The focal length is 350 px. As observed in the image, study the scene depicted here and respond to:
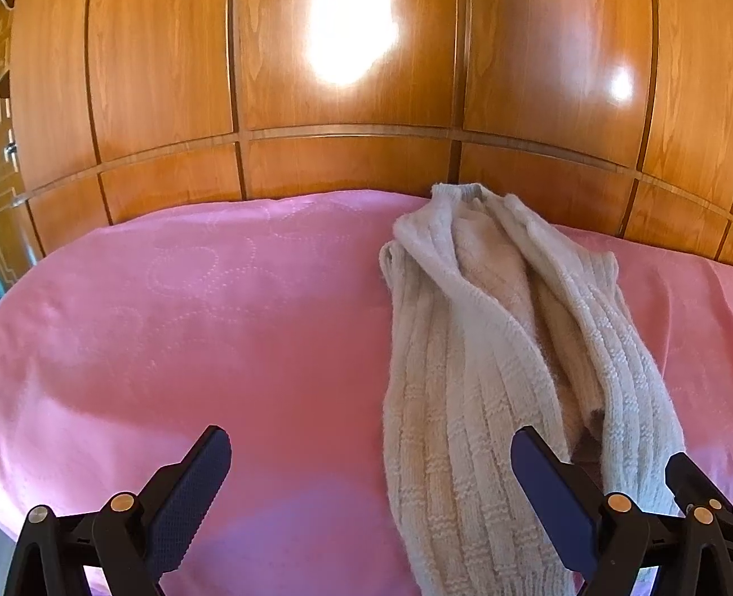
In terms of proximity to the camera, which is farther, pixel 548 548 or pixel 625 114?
pixel 625 114

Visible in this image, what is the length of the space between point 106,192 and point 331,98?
54.2 cm

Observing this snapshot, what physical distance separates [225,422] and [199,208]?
0.488 meters

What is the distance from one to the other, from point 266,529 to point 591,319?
25.3 cm

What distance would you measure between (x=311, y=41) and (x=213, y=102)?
20.3 cm

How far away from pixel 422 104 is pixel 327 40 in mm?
193

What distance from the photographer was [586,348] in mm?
206

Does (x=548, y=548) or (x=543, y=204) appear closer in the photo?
(x=548, y=548)

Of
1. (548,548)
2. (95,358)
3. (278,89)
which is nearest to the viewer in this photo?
(548,548)

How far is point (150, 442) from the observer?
200mm

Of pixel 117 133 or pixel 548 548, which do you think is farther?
pixel 117 133

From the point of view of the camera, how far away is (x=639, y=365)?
6.83 inches

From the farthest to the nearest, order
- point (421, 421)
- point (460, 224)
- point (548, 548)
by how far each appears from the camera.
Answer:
point (460, 224), point (421, 421), point (548, 548)

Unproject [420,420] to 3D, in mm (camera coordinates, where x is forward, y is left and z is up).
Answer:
(208, -34, -77)

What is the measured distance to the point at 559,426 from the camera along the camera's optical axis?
146 millimetres

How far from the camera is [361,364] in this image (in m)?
0.269

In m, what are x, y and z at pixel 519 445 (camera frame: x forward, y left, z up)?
(0.098, -0.050, -0.047)

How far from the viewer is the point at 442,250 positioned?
37.1cm

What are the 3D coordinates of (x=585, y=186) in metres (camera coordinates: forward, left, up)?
(0.541, -0.412, 0.222)

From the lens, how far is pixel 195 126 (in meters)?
0.534

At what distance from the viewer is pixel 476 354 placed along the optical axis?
0.214 m

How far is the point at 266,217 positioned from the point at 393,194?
0.211 meters

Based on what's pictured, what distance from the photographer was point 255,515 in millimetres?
164
